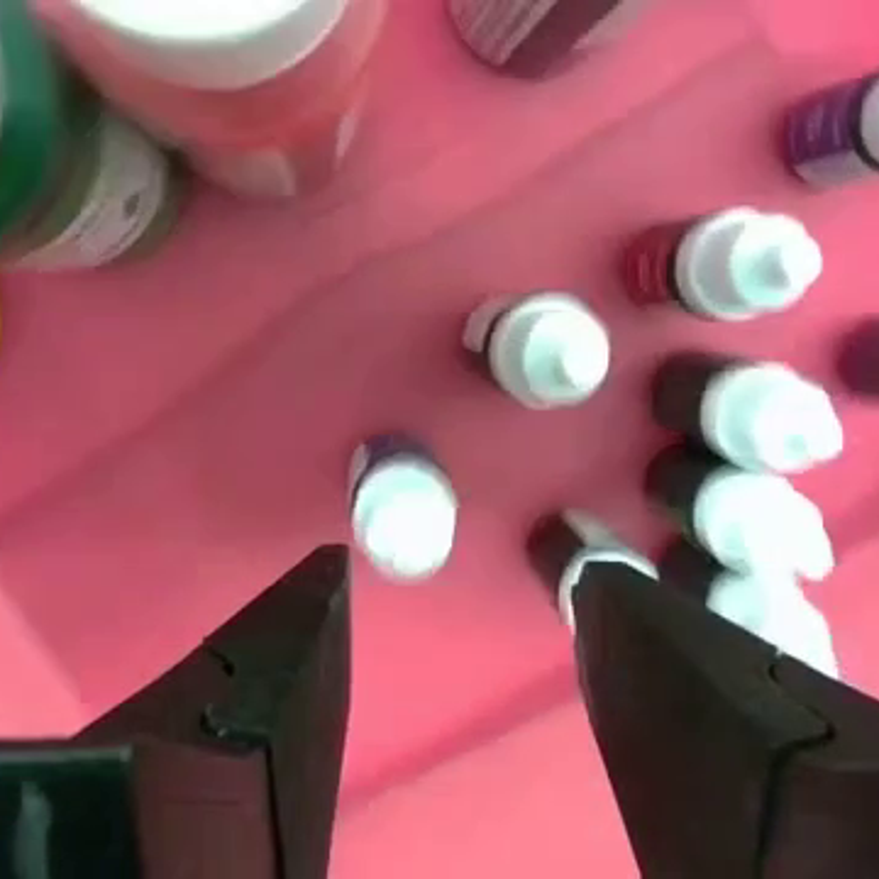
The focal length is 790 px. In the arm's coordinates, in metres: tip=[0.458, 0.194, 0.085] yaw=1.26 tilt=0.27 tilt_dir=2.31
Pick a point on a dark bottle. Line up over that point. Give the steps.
Dark bottle: pixel (404, 509)
Going straight down, the gripper lands at: (450, 555)
Error right in the picture ≈ -0.008 m
Error up in the picture ≈ 0.007 m
Picture right, in the arm's axes = (cos(yaw), sin(yaw)) = (cos(1.26), sin(1.26)) = (0.306, 0.952)
Picture up, in the arm's axes = (-sin(yaw), cos(yaw)) = (-0.952, 0.306)
Move = error right * picture right + error up * picture up = -0.008 * (0.306, 0.952) + 0.007 * (-0.952, 0.306) = (-0.009, -0.005) m
Goal = tip + move = (0.458, 0.194) + (-0.009, -0.005) = (0.449, 0.189) m
Length of the move = sqrt((-0.009)^2 + (-0.005)^2) = 0.010 m
Lined up already (within 0.02 m)? 0.010 < 0.02, so yes
